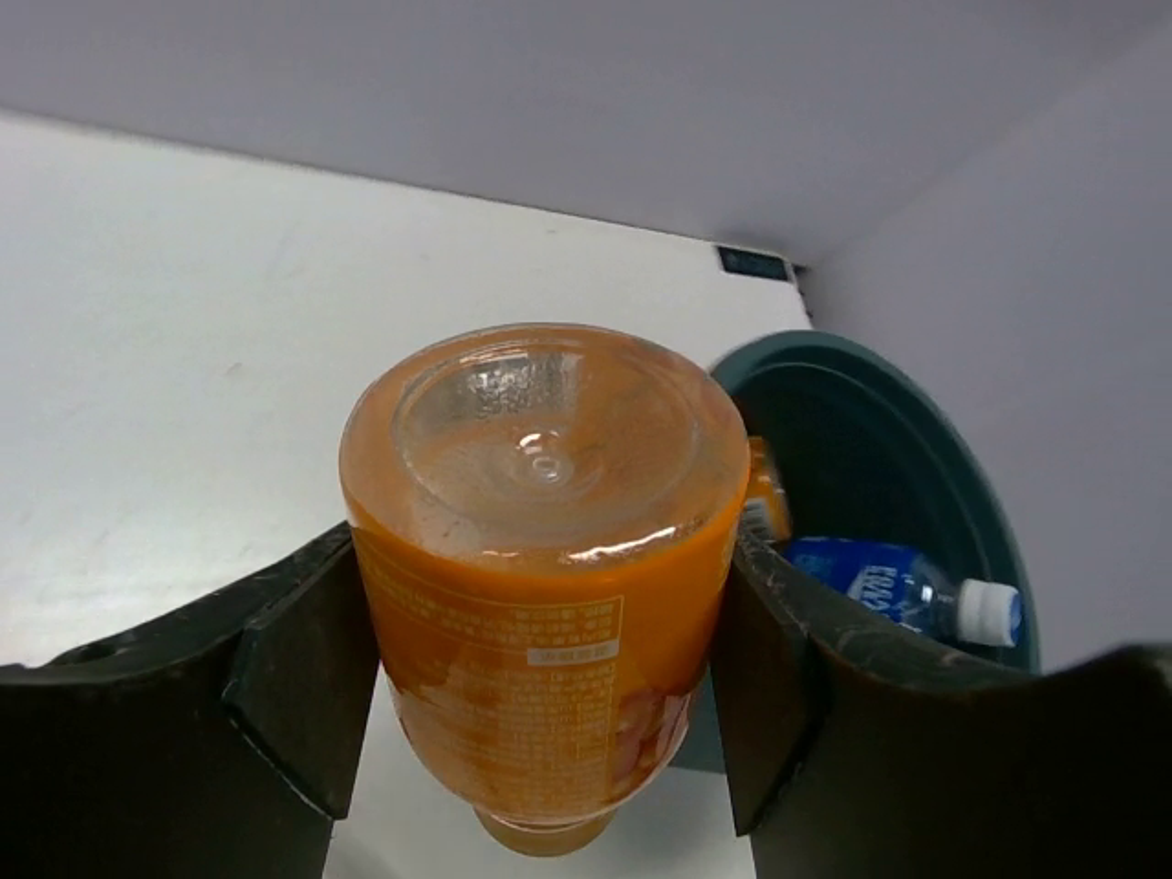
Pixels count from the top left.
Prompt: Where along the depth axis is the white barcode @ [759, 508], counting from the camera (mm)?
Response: 427 mm

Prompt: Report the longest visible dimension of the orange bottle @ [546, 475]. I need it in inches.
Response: 3.3 in

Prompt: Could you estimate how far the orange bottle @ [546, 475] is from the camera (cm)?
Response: 10.7 cm

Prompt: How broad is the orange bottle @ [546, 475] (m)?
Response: 0.055 m

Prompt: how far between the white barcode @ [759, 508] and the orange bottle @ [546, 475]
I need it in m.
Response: 0.342 m

